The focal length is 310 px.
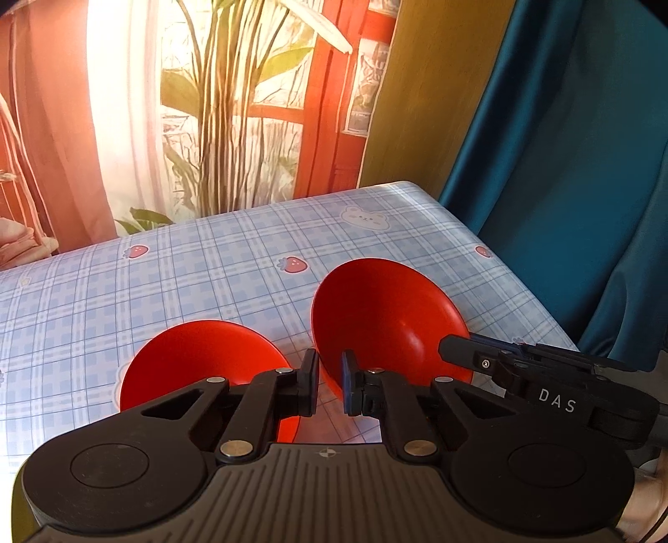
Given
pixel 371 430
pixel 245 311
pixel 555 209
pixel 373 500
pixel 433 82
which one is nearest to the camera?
pixel 373 500

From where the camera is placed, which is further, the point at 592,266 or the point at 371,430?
the point at 592,266

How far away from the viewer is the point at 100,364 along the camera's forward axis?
19.7cm

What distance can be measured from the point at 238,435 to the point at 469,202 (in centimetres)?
62.0

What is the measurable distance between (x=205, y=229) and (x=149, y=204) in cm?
12.3

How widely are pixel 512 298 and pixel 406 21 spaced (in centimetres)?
42.8

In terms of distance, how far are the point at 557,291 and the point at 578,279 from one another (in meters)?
0.04

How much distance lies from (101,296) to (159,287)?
63 mm

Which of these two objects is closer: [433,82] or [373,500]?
[373,500]

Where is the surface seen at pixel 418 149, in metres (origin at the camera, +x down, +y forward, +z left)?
(-0.244, 0.545, -0.176)

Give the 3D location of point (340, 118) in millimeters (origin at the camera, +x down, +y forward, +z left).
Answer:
(-213, 381, -20)

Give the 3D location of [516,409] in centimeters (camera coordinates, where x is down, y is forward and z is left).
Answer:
(3.6, 6.7, -5.1)

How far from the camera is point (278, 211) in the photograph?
379 millimetres

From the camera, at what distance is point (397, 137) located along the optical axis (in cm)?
50.5

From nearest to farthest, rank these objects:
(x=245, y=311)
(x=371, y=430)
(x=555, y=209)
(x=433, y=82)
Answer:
(x=371, y=430), (x=245, y=311), (x=555, y=209), (x=433, y=82)

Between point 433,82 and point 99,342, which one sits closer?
point 99,342

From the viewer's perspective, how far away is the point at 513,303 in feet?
1.06

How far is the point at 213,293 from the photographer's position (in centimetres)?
27.0

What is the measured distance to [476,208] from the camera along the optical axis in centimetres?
55.2

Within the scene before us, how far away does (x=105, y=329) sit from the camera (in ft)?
0.72

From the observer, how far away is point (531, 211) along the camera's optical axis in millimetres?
360

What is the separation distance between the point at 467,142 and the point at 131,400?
0.62 m

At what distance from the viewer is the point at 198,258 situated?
297 millimetres
